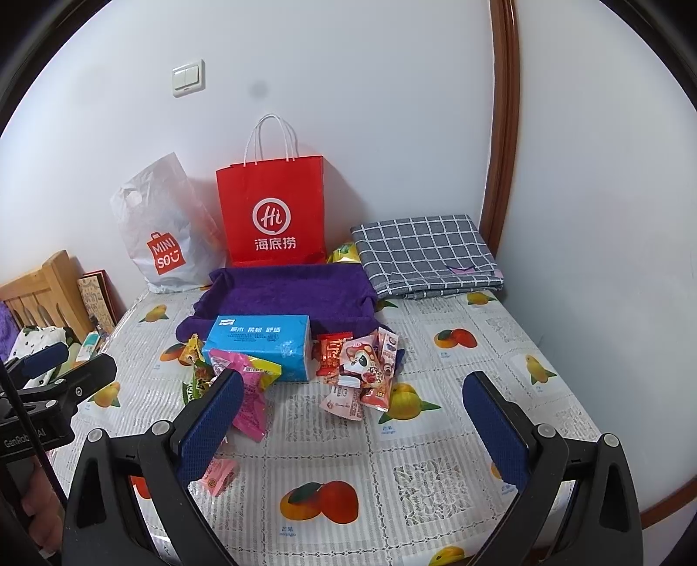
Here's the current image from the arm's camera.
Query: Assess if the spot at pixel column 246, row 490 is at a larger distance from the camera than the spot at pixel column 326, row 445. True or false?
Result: false
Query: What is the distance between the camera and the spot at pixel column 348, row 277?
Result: 59.4 centimetres
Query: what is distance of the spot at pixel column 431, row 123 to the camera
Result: 55.0 centimetres
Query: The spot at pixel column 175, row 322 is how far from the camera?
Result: 46.9 centimetres
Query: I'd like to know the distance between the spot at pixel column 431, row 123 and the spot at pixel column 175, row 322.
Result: 75.0 centimetres
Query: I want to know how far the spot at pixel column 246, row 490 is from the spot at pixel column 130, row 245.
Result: 60.9 centimetres
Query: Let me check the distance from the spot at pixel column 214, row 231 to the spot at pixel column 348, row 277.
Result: 34.7 centimetres
